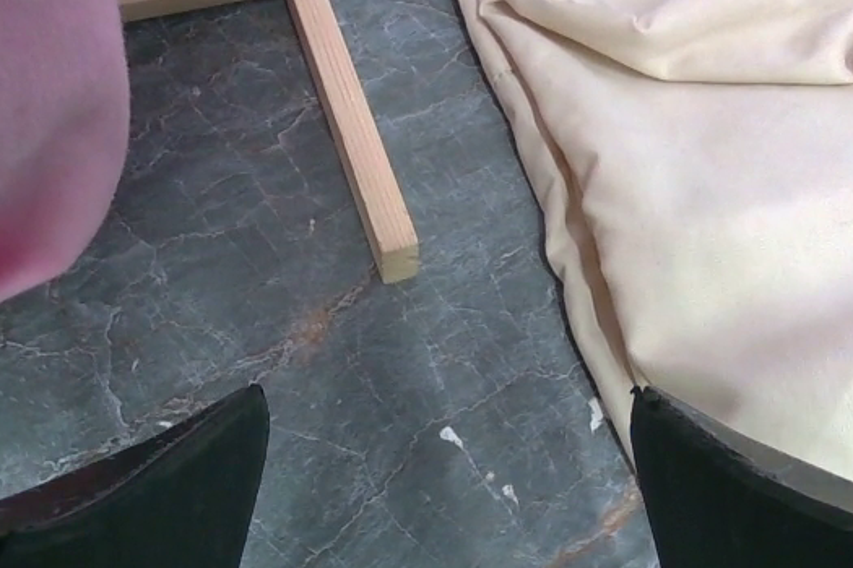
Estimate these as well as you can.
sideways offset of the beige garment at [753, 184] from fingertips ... 0.095 m right
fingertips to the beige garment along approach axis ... 0.079 m
